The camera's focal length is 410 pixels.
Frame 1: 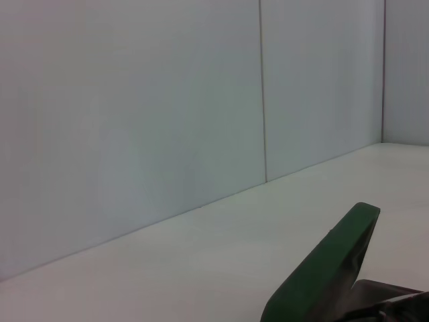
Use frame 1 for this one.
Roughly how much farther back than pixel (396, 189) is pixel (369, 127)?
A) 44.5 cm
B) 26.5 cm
B) 26.5 cm

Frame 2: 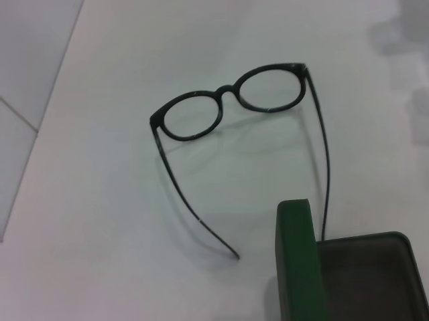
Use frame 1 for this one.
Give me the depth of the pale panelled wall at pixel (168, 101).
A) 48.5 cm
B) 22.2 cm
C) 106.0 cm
A) 48.5 cm

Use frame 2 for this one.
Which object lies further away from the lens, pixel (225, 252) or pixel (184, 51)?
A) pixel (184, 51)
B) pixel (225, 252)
A) pixel (184, 51)

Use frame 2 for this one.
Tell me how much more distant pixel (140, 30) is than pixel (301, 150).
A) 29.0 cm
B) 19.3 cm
B) 19.3 cm

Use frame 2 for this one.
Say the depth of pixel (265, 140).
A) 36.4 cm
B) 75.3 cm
A) 36.4 cm

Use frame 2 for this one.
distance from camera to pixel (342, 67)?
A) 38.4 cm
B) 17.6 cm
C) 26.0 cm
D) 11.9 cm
A) 38.4 cm

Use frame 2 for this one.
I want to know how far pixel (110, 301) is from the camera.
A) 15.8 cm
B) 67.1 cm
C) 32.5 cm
C) 32.5 cm

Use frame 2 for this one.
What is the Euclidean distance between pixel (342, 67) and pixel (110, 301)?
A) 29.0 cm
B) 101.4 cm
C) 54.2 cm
A) 29.0 cm

